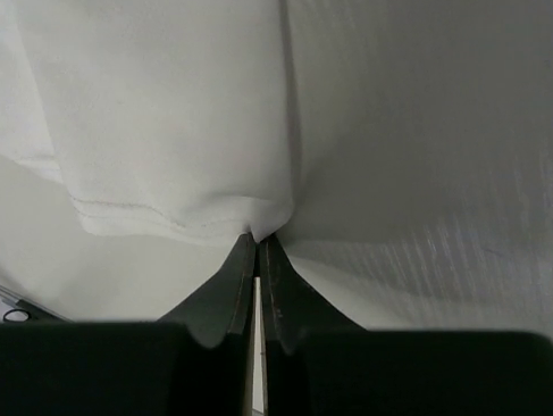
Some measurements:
Query: Depth to the spot at (320,208), please.
Result: ~12.5 cm
Query: In this picture, how far from the camera is the spot at (337,296)?
Result: ~15.0 cm
Query: Depth estimate for the spot at (508,286), please.
Result: ~11.0 cm
